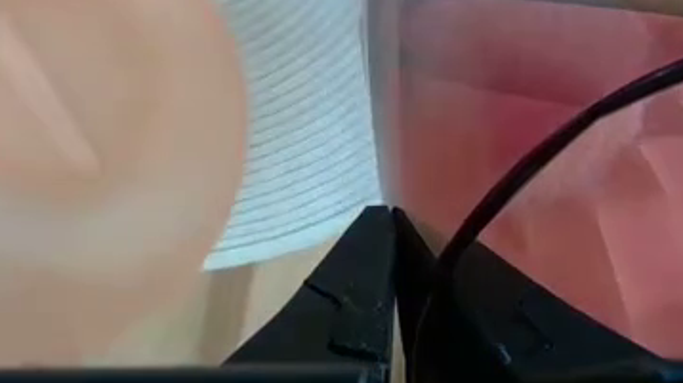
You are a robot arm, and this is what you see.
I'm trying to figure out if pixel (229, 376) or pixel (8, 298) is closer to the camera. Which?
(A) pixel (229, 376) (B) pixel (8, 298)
A
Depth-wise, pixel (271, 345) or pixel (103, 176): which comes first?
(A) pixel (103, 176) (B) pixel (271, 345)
B
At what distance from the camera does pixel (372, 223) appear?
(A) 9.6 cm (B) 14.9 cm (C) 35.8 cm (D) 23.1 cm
A
